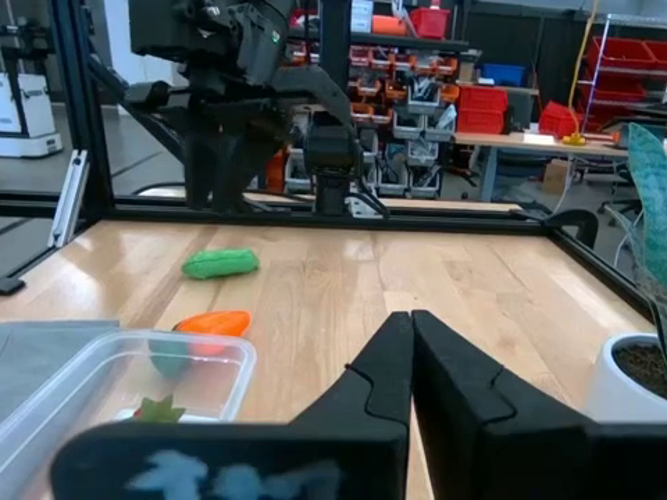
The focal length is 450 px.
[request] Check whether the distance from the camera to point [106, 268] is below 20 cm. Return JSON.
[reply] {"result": false}
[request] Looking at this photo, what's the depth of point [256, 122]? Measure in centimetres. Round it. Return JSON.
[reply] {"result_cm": 32}
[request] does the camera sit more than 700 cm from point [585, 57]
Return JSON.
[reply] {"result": false}
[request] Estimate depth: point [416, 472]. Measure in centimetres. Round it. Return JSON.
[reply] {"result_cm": 28}
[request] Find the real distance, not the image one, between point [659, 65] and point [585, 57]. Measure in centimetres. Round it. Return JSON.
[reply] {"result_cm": 56}
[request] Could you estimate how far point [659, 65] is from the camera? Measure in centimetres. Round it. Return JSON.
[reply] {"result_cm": 331}
